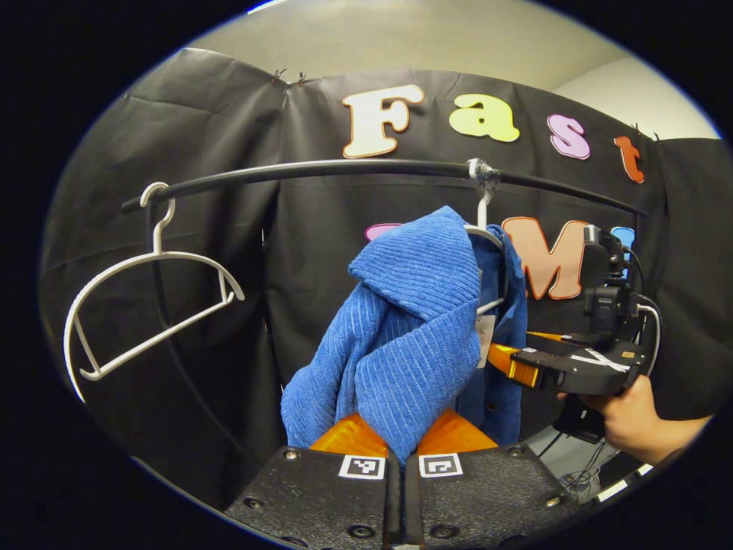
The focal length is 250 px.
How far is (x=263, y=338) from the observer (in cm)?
74.6

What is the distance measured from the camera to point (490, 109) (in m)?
0.550

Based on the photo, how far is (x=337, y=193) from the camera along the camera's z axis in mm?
704

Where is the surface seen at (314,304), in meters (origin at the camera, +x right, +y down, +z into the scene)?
(-0.164, 0.102, 0.740)

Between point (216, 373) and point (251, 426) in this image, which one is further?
point (251, 426)

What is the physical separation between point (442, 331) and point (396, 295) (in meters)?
0.030

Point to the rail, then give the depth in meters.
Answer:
(339, 169), 0.216 meters

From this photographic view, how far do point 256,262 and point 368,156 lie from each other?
493 mm

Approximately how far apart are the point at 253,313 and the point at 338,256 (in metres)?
0.331

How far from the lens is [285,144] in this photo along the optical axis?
693mm

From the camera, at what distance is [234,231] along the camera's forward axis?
56.5 centimetres

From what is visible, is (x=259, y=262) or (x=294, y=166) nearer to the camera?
(x=294, y=166)

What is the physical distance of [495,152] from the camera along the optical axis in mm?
583

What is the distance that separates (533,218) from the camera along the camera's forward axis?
581mm

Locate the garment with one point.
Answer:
(408, 321)

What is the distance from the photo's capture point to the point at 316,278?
0.735 m

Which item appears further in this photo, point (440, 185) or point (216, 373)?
point (440, 185)

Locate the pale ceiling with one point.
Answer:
(400, 38)

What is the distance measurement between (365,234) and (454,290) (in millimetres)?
616

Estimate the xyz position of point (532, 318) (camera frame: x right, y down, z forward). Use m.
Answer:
(0.524, 0.160, 0.635)
